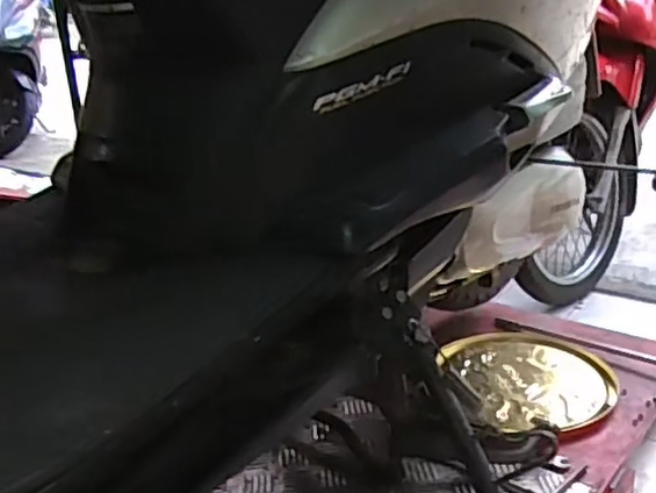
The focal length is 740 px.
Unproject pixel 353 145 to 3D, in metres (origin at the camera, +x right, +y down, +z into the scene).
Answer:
(0.022, -0.086, 0.632)

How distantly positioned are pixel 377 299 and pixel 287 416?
13.9 cm

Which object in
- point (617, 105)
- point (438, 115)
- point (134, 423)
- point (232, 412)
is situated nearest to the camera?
point (134, 423)

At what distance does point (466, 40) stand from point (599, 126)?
1.34 m

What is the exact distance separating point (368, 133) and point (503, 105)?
6.63 inches

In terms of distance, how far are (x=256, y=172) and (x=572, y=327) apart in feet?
2.50

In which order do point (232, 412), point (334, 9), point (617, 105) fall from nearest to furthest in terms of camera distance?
1. point (232, 412)
2. point (334, 9)
3. point (617, 105)

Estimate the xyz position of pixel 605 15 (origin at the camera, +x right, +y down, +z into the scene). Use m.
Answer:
(0.667, -0.554, 1.791)

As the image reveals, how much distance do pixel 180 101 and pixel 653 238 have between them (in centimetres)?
209.5

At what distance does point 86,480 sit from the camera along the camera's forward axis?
0.44m

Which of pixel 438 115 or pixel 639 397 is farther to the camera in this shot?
pixel 639 397

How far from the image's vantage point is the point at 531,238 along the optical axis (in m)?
0.94

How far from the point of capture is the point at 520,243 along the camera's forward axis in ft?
3.02

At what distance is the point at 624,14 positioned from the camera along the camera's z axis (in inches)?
71.04

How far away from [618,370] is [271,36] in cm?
73.7

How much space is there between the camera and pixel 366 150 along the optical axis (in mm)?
639

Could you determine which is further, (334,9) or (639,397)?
(639,397)

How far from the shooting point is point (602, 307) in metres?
1.94

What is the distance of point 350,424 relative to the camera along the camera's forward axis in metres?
0.98

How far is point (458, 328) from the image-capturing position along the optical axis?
3.923 ft

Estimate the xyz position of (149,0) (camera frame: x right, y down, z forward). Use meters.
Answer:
(-0.143, -0.197, 0.592)

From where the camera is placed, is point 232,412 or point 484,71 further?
point 484,71

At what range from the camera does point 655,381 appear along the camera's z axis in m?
1.03
